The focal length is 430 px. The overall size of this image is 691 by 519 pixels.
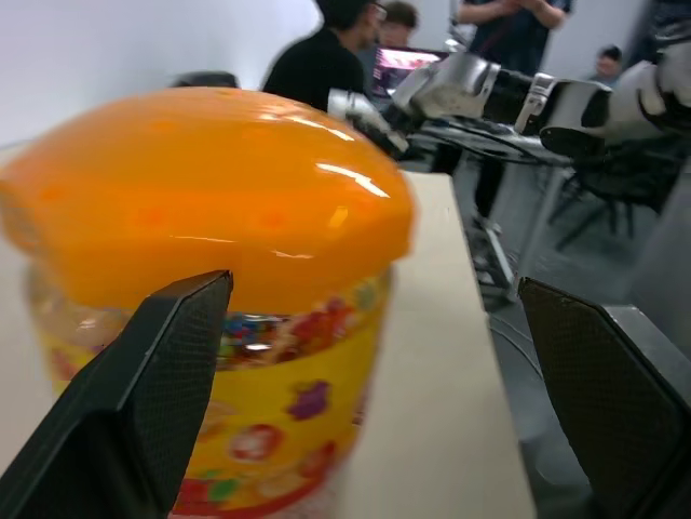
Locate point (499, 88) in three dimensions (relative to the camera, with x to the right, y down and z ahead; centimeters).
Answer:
(15.6, -17.6, 43.0)

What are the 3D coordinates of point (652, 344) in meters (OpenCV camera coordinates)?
(0.049, 0.013, 0.068)

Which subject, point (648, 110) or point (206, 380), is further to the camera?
point (648, 110)

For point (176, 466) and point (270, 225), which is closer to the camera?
point (176, 466)

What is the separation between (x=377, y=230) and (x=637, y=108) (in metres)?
0.363

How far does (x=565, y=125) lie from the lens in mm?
409

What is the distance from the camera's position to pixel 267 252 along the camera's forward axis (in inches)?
4.12

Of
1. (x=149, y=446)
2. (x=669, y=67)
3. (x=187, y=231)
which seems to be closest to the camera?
(x=149, y=446)

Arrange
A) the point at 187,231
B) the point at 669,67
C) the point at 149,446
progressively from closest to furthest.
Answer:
the point at 149,446 < the point at 187,231 < the point at 669,67

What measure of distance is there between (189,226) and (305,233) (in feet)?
0.091

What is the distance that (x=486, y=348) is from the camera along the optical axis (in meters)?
0.393

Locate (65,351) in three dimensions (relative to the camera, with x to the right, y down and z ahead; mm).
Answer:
(-79, 26, 119)

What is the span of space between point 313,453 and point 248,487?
2.3 cm

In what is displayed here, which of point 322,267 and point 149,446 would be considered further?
point 322,267

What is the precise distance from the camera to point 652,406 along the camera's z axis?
6.2cm

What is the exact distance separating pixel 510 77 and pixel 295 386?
0.420 meters

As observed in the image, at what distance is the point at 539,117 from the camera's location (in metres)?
0.426

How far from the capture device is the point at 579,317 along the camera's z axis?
79 millimetres

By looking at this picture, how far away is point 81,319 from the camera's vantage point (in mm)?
113

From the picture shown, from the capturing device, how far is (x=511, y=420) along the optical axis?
32.7cm

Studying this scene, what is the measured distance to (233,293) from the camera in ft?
0.347
